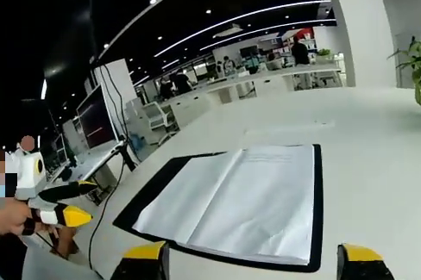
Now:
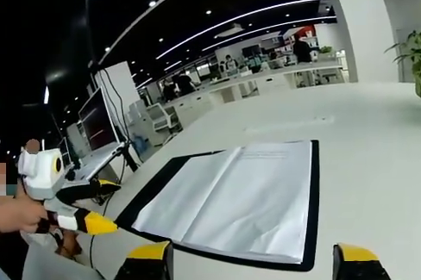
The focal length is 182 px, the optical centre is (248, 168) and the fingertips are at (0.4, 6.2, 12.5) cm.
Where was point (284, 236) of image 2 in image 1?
[292, 239]
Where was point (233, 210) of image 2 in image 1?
[238, 213]
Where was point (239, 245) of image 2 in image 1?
[247, 248]
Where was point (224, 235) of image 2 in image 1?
[231, 238]
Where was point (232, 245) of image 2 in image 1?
[240, 248]
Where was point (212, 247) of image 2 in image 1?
[220, 250]
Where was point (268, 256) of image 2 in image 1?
[276, 258]
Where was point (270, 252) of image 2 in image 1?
[278, 254]
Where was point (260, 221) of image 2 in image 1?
[267, 224]
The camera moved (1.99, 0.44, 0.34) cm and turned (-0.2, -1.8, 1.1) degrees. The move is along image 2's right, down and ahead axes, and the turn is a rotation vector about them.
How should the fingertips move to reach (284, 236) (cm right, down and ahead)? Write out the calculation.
Same point in image 1: (292, 239)
Lens distortion: too large to triangulate
Estimated depth ≈ 21.5 cm
Right of the camera ≈ 4.5 cm
Down from the camera ≈ 8.6 cm
Offset = (right, down, depth) − fingertips = (4.5, 8.6, 21.5) − (0.4, 6.2, 12.5) = (4.1, 2.4, 9.0) cm
Would closing now pinch that exact spot? no
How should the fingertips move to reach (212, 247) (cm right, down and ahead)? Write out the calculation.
Same point in image 1: (220, 250)
Lens distortion: too large to triangulate
Estimated depth ≈ 23.6 cm
Right of the camera ≈ -5.1 cm
Down from the camera ≈ 11.2 cm
Offset = (right, down, depth) − fingertips = (-5.1, 11.2, 23.6) − (0.4, 6.2, 12.5) = (-5.5, 5.0, 11.1) cm
Would closing now pinch that exact spot? no
